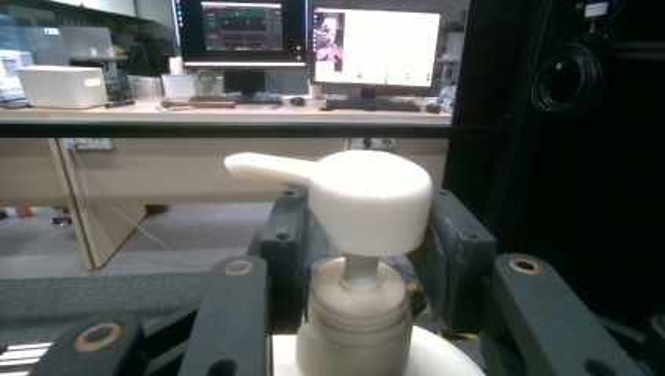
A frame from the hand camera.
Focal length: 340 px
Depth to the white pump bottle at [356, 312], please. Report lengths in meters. It's 0.086 m away.
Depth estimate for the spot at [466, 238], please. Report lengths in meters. That's 0.075 m.
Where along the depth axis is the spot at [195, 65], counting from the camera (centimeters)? Somewhere near 162.6 cm.
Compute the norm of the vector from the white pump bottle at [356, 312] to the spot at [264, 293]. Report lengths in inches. Best guess: 1.3 in.
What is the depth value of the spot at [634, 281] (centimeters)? It's 86.3 cm away.
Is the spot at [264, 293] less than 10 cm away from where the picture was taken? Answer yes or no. yes
